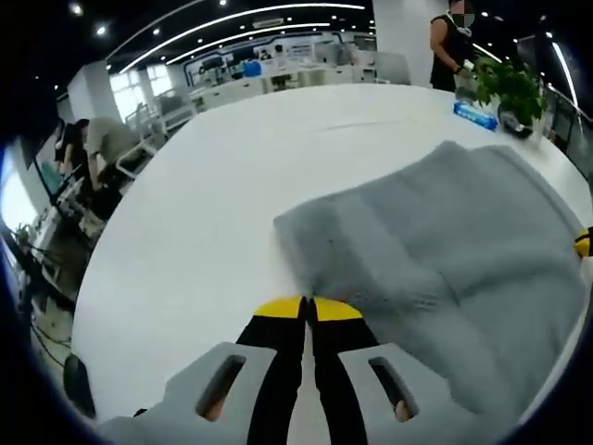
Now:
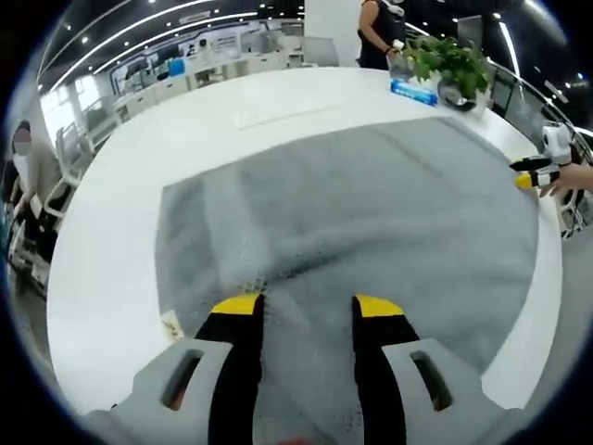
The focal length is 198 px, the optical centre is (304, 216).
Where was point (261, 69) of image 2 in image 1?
[337, 81]
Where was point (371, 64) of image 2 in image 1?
[440, 85]
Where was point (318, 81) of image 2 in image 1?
[389, 97]
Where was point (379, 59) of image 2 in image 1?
[447, 81]
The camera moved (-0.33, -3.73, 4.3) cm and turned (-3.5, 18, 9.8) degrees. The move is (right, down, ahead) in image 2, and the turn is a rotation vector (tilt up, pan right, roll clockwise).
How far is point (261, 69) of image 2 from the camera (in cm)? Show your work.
In image 1: (337, 81)
Lens distortion: too large to triangulate
Estimated depth: about 194.5 cm
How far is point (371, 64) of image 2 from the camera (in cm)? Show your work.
In image 1: (440, 85)
Lens distortion: too large to triangulate
Estimated depth: about 118.3 cm
